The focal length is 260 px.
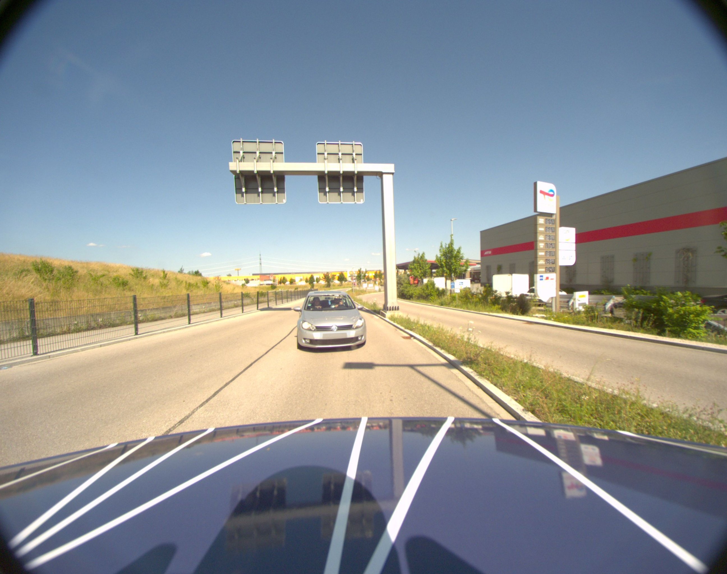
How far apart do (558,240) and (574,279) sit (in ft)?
59.5

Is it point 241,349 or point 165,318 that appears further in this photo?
point 165,318

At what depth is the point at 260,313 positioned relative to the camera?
57.3 feet

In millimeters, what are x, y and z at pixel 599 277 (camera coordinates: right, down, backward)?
(21479, -1141, -23363)

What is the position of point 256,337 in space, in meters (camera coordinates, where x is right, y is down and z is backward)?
(-3.73, 1.65, -8.77)

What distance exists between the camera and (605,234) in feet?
74.7

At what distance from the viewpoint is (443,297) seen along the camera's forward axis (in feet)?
75.7

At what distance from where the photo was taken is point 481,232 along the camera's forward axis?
4011 centimetres

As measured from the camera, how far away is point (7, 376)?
517 cm

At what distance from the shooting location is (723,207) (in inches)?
633

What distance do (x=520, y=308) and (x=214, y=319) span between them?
1708 cm

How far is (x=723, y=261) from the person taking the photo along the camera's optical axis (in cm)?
742

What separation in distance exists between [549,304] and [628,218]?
14734mm

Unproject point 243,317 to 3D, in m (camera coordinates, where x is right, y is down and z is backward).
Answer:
(-7.06, 1.65, -14.89)

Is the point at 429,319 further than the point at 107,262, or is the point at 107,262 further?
the point at 107,262

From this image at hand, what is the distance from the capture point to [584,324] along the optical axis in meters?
10.0

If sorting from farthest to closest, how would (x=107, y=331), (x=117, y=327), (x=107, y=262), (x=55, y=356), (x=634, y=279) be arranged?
(x=107, y=262), (x=634, y=279), (x=117, y=327), (x=107, y=331), (x=55, y=356)

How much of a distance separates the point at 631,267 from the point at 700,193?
6074 mm

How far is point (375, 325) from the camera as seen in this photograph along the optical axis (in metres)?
11.3

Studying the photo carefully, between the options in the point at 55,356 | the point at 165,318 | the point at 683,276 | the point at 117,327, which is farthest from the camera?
the point at 683,276

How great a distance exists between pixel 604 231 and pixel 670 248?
4829 millimetres

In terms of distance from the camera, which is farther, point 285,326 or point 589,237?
point 589,237

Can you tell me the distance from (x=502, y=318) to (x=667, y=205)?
18673mm
